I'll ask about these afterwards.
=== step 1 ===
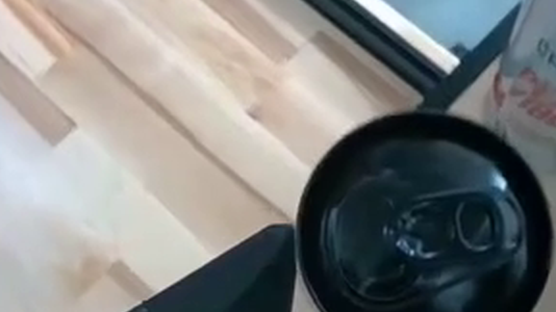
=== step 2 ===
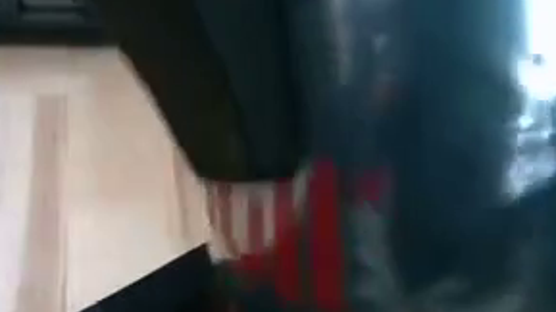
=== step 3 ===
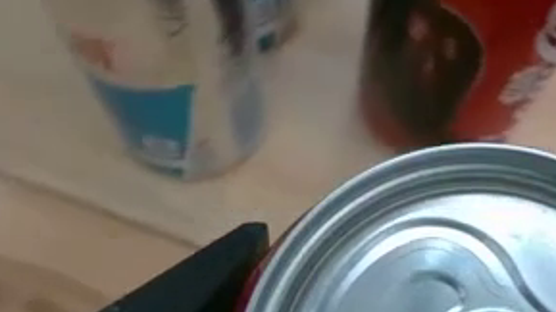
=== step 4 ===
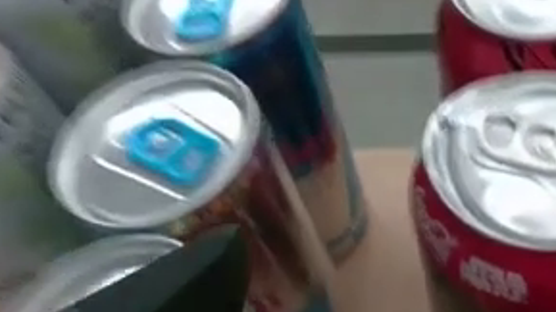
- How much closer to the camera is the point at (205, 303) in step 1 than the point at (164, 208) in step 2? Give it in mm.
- 264 millimetres
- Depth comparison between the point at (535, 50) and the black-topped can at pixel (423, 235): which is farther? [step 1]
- the point at (535, 50)
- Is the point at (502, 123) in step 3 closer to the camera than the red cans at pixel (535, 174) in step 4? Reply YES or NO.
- NO
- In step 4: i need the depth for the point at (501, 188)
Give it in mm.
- 134 millimetres
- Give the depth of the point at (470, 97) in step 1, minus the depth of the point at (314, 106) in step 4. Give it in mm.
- 60 millimetres
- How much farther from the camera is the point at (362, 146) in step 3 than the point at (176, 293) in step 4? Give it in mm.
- 156 millimetres
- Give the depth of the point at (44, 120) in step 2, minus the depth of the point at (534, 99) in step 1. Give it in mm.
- 154 millimetres
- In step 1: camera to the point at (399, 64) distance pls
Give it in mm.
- 456 millimetres
